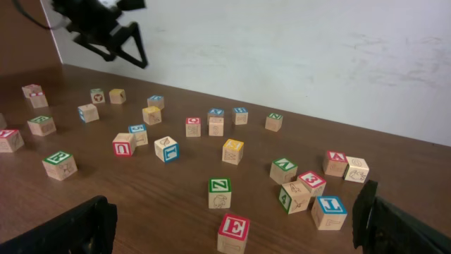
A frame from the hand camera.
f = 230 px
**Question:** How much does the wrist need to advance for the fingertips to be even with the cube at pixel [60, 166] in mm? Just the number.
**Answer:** 211

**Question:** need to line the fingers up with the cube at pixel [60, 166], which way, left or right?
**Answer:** left

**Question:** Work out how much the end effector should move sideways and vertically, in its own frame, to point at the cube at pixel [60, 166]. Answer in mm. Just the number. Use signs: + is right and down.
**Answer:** [-247, 125]

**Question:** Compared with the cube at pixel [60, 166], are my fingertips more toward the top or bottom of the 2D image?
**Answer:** bottom

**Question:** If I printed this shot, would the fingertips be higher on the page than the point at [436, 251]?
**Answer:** yes

